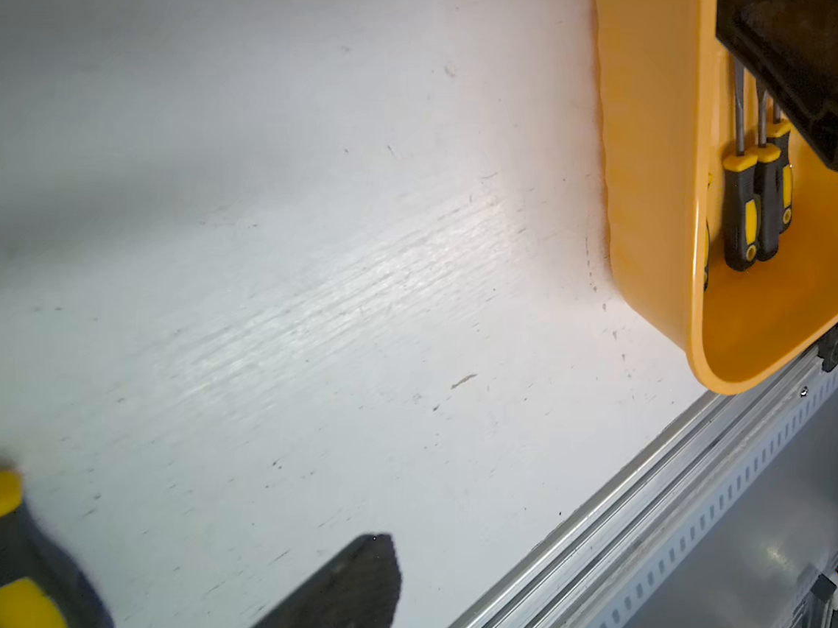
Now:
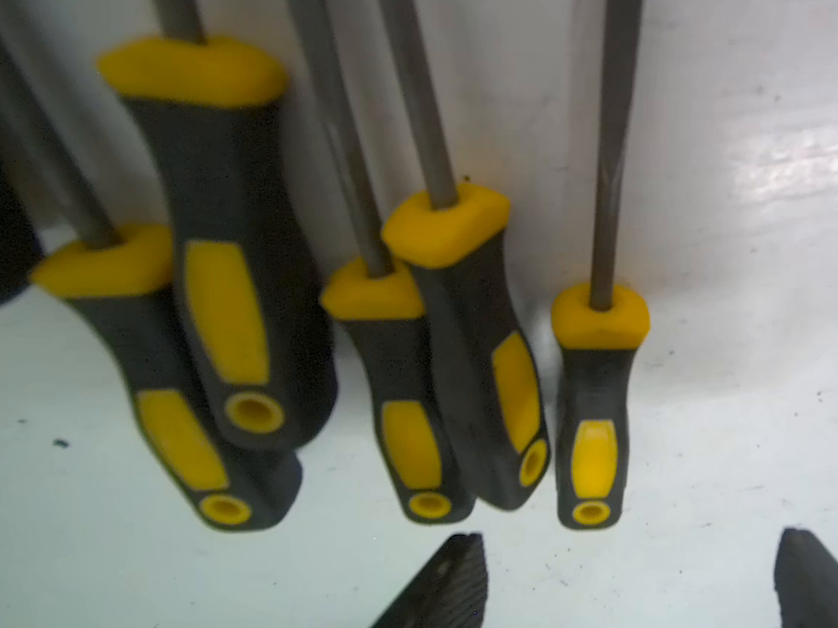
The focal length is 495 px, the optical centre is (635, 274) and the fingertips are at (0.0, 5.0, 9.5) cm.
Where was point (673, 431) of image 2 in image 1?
[155, 553]
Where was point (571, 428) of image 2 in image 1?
out of view
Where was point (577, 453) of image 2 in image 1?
[1, 620]
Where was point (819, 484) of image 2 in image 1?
[338, 524]
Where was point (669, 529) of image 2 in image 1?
out of view
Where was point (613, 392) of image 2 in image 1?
[12, 555]
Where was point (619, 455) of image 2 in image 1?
[64, 600]
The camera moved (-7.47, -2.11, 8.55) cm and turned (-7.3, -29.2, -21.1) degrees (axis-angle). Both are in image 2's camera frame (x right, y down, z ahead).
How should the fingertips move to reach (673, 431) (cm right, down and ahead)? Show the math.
In image 1: (155, 553)
Lens distortion: small
Corrected for the turn = (155, 553) rotated by (7.3, 29.2, 21.1) degrees = (474, 319)
Parallax in x = 474 − 673 = -199 px
Pixels from centre = 474 − 635 = -161 px
Depth = (focal length × move right − pixels from centre × move ahead) / parallax = (495 × (-7.47) − (-161) × 8.55) / (-199) = (-3697.65 − (-1376.55)) / (-199) = -2321.1 / (-199) = 11.7 cm
Right of the camera ≈ 0.9 cm
Down from the camera ≈ 3.5 cm
Offset = (right, down, depth) − fingertips = (0.9, 3.5, 11.7) − (0.0, 5.0, 9.5) = (0.9, -1.5, 2.2) cm
If I closed now, would that point be between the fingertips? no
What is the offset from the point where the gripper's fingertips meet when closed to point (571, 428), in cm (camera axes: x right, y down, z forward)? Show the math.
In image 1: out of view, so can't triangulate
Depth ≈ 9.5 cm
Right of the camera ≈ -1.2 cm
Down from the camera ≈ 2.8 cm
Offset = (right, down, depth) − fingertips = (-1.2, 2.8, 9.5) − (0.0, 5.0, 9.5) = (-1.2, -2.2, 0.0) cm
If I closed now, would that point be between the fingertips? no
